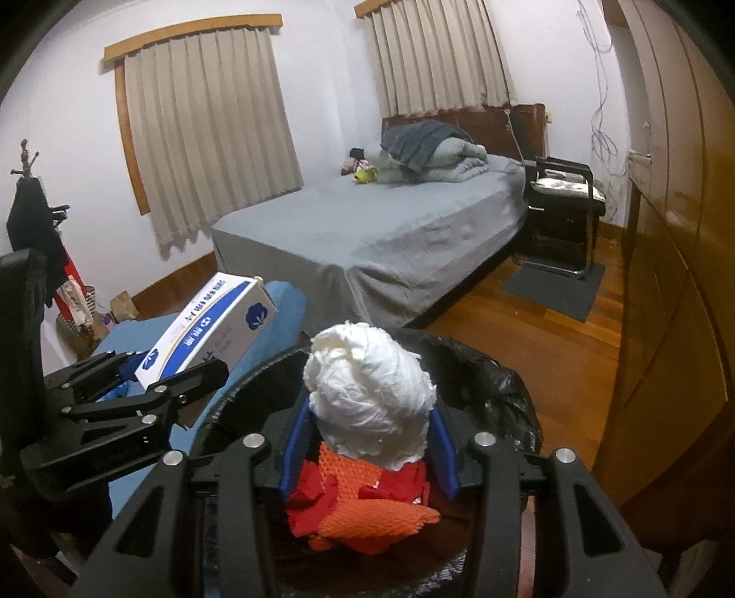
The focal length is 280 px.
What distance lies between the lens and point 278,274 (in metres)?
1.149

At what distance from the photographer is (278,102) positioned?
7.041 ft

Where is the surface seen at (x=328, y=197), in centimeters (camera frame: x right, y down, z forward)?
(-24.9, -71.6, 163.7)

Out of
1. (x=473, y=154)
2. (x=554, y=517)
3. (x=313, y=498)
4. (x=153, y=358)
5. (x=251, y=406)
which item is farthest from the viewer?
(x=473, y=154)

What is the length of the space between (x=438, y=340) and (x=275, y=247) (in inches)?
36.15

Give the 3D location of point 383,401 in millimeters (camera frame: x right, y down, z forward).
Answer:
(5, 30, 94)

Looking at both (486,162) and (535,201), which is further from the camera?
(486,162)

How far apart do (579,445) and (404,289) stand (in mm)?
771

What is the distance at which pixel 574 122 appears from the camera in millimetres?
1327

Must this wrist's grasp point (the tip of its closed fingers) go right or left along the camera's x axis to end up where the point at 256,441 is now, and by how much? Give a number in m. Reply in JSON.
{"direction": "left", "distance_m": 0.035}

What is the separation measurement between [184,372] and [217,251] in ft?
7.153

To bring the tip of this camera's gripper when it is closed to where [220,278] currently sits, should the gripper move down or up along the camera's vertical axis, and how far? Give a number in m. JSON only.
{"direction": "up", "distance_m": 0.062}

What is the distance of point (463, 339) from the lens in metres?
1.079

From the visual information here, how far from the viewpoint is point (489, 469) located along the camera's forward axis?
0.061 metres

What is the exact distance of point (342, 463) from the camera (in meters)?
0.325

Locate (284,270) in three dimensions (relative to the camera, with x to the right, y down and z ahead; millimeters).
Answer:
(-330, -168, 1072)

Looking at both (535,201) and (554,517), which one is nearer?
(554,517)

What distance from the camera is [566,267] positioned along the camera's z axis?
52.09 inches

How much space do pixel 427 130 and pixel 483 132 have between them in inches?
37.00

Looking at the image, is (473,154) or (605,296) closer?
(605,296)

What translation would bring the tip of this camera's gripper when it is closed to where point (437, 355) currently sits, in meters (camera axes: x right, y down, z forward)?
(0.079, 0.013, 0.191)

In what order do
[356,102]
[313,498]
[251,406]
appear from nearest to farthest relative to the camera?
[313,498] → [251,406] → [356,102]

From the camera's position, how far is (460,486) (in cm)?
6.0

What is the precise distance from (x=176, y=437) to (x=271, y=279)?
1.037 meters

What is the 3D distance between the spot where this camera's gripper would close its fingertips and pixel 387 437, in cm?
3.1

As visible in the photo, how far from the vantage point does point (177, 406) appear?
0.115 meters

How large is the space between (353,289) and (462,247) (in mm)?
615
